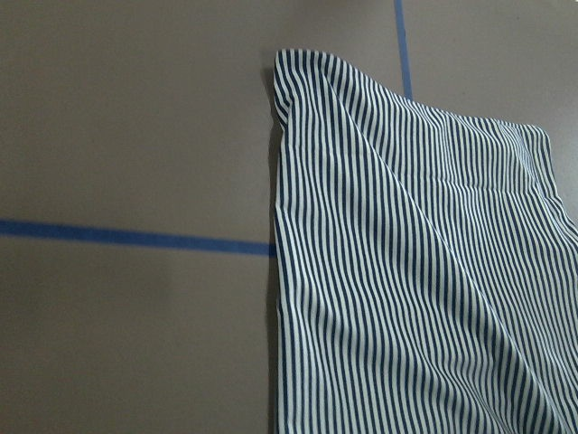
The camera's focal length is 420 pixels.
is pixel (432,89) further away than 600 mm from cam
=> nope
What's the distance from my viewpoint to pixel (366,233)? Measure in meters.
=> 0.330
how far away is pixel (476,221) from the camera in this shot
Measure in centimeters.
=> 38.7
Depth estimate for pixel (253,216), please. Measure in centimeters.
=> 30.4
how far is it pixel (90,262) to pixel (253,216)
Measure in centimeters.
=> 11.0
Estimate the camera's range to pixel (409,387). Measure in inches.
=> 12.2
